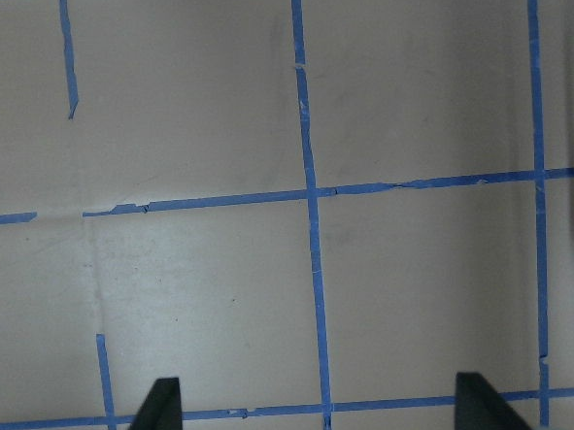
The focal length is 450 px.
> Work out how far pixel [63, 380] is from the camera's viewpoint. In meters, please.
0.499m
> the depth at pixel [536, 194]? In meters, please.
0.473m
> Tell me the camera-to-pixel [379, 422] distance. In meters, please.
0.498m
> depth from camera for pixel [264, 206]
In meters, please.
0.479m
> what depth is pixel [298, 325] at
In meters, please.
0.490m
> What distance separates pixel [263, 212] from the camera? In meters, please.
0.480m
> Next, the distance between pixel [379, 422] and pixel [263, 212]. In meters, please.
0.268m
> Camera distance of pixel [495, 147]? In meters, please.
0.470m
